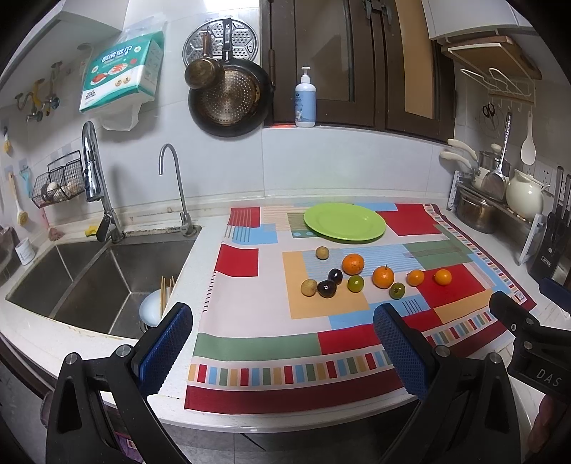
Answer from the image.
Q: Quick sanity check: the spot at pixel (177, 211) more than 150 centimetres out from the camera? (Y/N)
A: N
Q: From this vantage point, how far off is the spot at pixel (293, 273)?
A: ~40.2 centimetres
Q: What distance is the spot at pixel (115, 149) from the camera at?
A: ~50.2 centimetres
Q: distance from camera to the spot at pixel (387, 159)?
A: ~60.7 centimetres
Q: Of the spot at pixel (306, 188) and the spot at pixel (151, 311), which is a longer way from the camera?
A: The spot at pixel (306, 188)
